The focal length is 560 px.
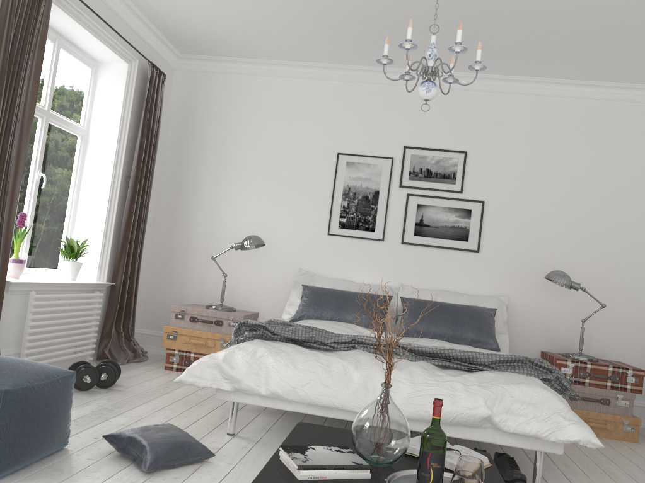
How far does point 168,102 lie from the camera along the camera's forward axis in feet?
18.8

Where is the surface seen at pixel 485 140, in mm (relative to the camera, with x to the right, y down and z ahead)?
(1534, -957, 5273)

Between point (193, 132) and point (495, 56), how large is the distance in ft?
9.78

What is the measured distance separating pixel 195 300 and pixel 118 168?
1474mm

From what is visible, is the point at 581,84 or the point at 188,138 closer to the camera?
the point at 581,84

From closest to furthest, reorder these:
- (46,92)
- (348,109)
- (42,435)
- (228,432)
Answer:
(42,435), (228,432), (46,92), (348,109)

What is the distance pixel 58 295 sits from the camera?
408cm

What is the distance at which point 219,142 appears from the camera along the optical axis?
564 centimetres

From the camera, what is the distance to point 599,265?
504cm

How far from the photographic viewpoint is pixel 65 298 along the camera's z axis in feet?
14.3

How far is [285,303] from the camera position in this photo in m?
5.42

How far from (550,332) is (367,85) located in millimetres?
2890

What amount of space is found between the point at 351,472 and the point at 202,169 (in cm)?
430

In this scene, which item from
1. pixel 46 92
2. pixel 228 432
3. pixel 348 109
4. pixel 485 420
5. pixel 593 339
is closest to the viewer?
pixel 485 420

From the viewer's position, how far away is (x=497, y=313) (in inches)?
191

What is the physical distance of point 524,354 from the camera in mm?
5065

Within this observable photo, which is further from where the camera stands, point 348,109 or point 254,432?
point 348,109

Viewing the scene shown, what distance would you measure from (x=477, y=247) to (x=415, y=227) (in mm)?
601

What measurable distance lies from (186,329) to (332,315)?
4.16ft

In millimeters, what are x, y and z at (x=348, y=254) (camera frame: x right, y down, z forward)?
(248, 127, 5368)

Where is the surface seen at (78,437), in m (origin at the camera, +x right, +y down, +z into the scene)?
(-1.23, 0.99, 2.81)

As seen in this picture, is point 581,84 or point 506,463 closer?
point 506,463

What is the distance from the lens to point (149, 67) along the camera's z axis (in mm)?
5096
